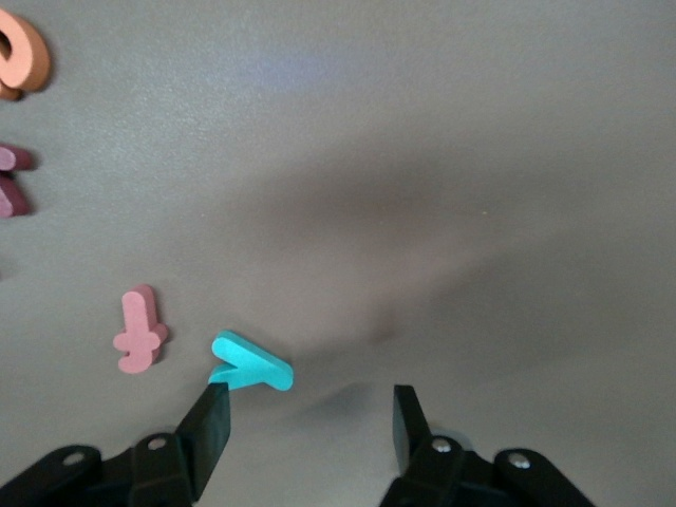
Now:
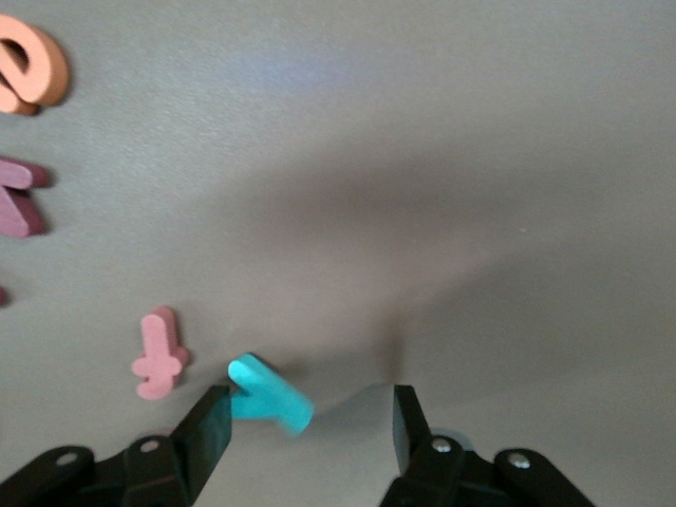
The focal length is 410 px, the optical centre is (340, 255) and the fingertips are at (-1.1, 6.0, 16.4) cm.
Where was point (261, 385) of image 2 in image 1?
[246, 358]
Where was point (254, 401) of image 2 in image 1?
[238, 374]
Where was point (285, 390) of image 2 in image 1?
[271, 364]
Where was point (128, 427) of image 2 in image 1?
[109, 401]
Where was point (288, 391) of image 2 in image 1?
[274, 365]
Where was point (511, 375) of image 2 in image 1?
[498, 365]
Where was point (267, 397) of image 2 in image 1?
[252, 370]
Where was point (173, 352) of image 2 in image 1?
[153, 328]
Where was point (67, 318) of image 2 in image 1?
[50, 296]
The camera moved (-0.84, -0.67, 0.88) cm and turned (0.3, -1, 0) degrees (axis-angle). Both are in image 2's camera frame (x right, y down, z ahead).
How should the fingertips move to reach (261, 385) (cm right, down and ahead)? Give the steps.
In image 1: (246, 358)
Lens distortion: small
Corrected for the turn = (246, 358) rotated by (-0.3, 1, 0) degrees = (253, 360)
Disparity in y = 360 - 385 = -25 px
Pixels from centre = 360 - 255 = 105 px
Depth = (focal length × move down - pixels from centre × move ahead) / disparity = (410 × (-0.67) - 105 × 0.88) / (-25) = (-274.7 - 92.4) / (-25) = -367.1 / (-25) = 14.7 cm
Right of the camera = (x - centre x) × depth / focal length = (261 - 340) × 14.7 / 410 = -2.8 cm
Down from the camera = (y - centre y) × depth / focal length = (385 - 255) × 14.7 / 410 = 4.7 cm
From the fingertips = (right, down, depth) - fingertips = (-2.8, 4.7, 14.7) - (-1.1, 6.0, 16.4) = (-1.7, -1.3, -1.7) cm
Between the fingers? maybe
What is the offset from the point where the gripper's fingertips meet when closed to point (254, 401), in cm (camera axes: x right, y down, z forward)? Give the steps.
In image 1: (238, 374)
Lens distortion: small
Corrected for the turn = (238, 374) rotated by (-0.3, 1, 0) degrees = (245, 376)
Disparity in y = 376 - 401 = -25 px
Pixels from centre = 376 - 255 = 121 px
Depth = (focal length × move down - pixels from centre × move ahead) / disparity = (410 × (-0.67) - 121 × 0.88) / (-25) = (-274.7 - 106.48) / (-25) = -381.18 / (-25) = 15.2 cm
Right of the camera = (x - centre x) × depth / focal length = (254 - 340) × 15.2 / 410 = -3.2 cm
Down from the camera = (y - centre y) × depth / focal length = (401 - 255) × 15.2 / 410 = 5.4 cm
From the fingertips = (right, down, depth) - fingertips = (-3.2, 5.4, 15.2) - (-1.1, 6.0, 16.4) = (-2.1, -0.6, -1.2) cm
Between the fingers? maybe
